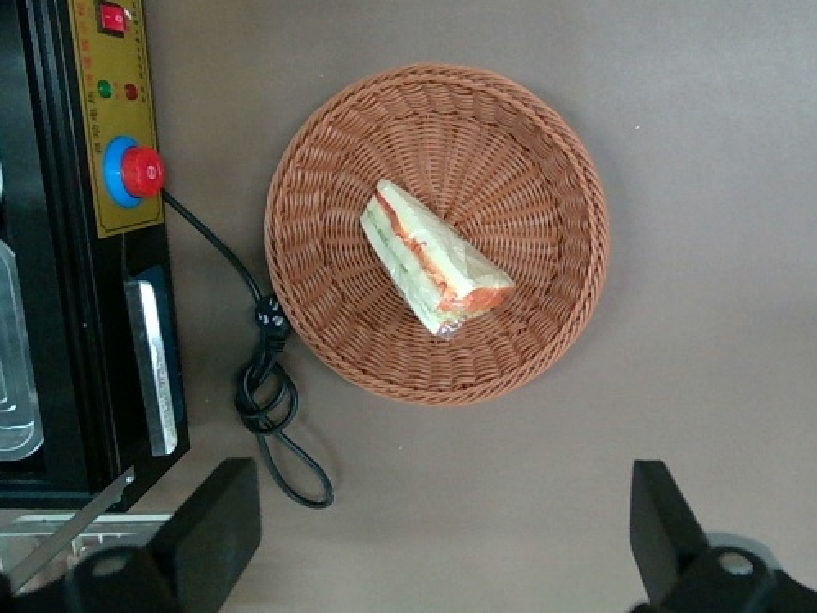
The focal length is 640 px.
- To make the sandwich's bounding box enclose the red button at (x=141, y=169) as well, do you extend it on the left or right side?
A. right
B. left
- B.
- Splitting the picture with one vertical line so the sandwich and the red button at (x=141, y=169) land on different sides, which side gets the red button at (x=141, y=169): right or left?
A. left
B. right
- A.
